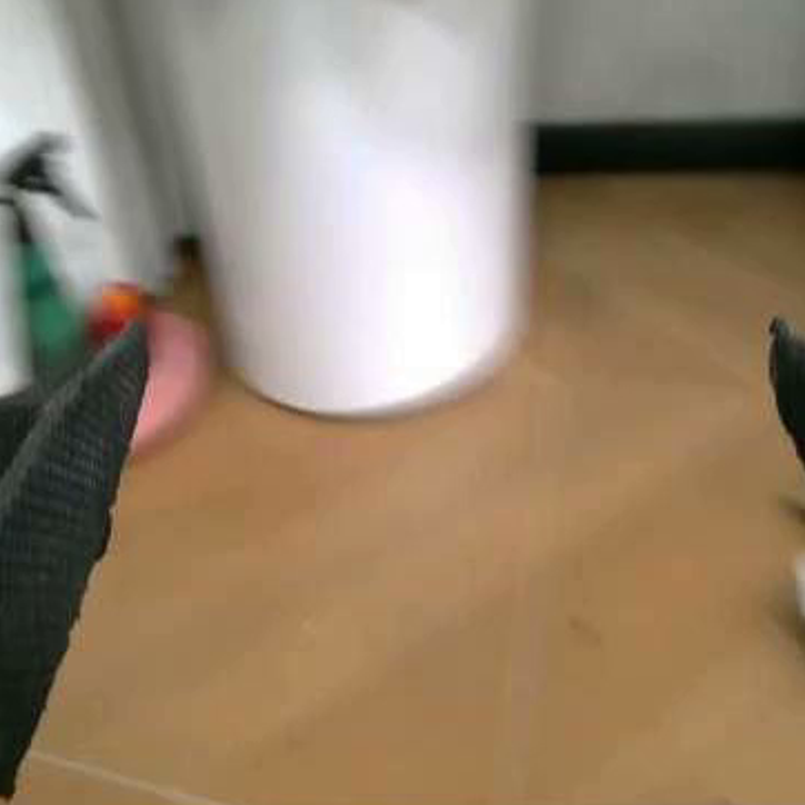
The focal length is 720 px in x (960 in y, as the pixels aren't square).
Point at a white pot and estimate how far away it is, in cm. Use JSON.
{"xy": [339, 25], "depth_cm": 59.0}
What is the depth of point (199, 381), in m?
0.809
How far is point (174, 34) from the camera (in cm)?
68.0
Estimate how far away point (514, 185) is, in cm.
75.1
